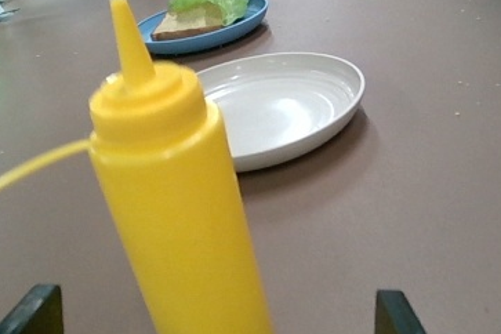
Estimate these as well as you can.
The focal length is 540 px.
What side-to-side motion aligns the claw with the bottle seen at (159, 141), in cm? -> Left: 2.0 cm
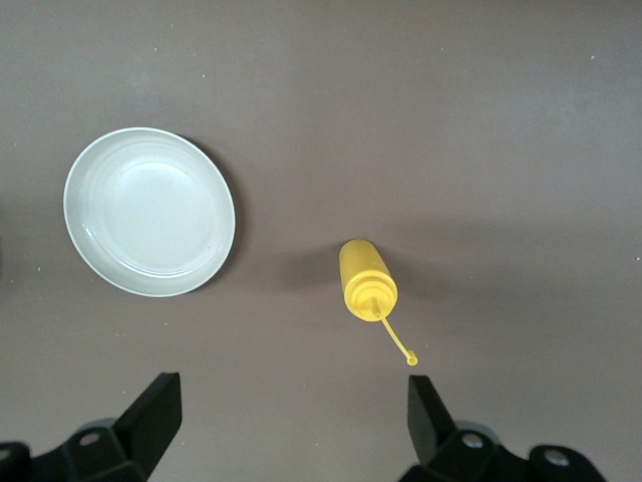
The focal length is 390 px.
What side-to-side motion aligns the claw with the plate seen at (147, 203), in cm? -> Left: 19.6 cm
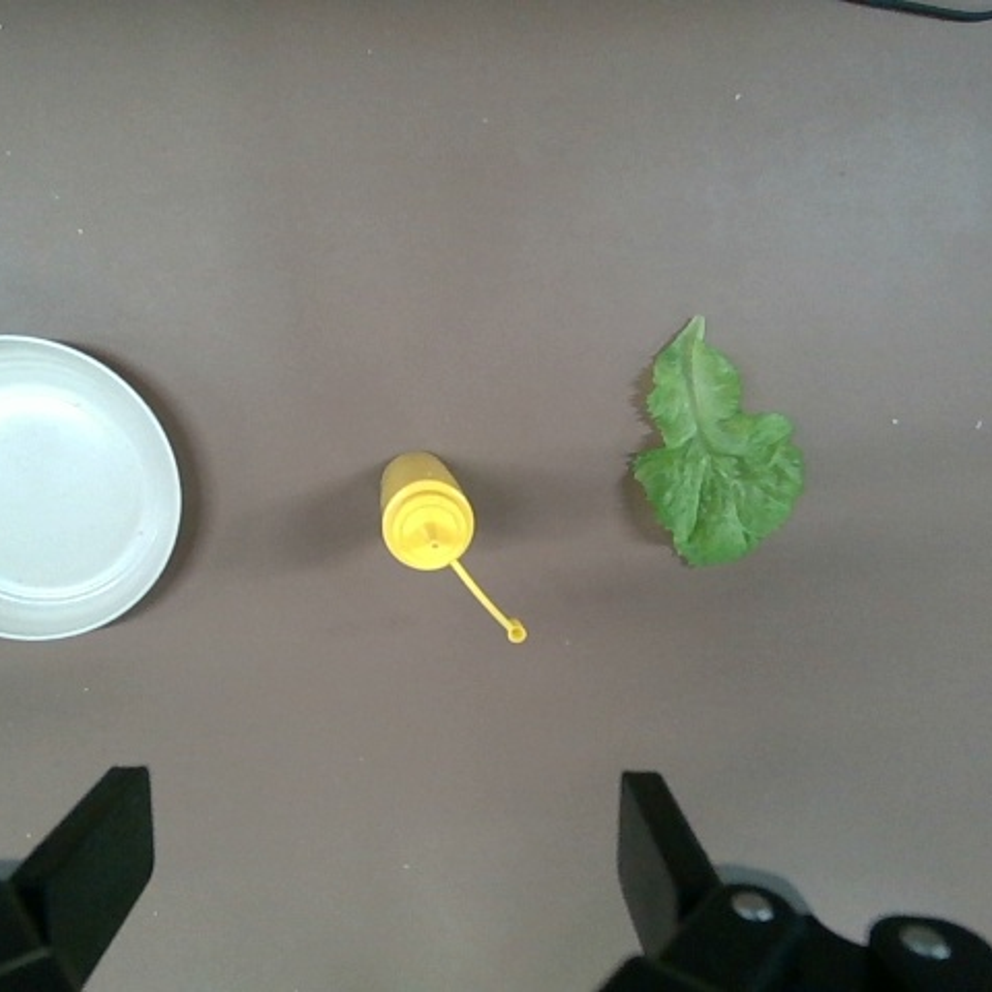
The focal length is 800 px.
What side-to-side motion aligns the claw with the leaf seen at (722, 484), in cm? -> Right: 20.7 cm
